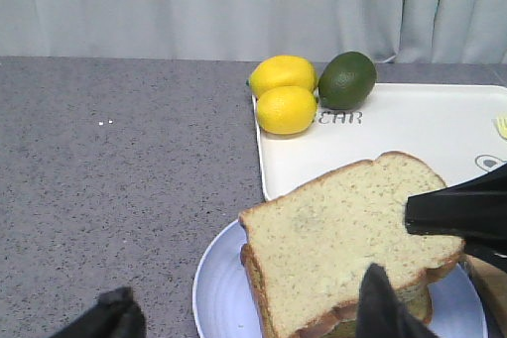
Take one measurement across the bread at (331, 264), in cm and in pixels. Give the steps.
Physical size ≈ 13.8 cm
Endpoints: (251, 289), (425, 236)
Apparent size = √((425 - 251)² + (289 - 236)²) = 182 px
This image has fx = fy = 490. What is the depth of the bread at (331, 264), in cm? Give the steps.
Depth = focal length · physical size / apparent size = 490 · 13.8 / 182 = 37.2 cm
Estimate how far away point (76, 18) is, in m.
0.68
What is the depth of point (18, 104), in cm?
61.8
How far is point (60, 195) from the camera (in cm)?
49.4
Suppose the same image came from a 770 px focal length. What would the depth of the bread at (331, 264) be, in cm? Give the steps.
Depth = focal length · physical size / apparent size = 770 · 13.8 / 182 = 58.4 cm
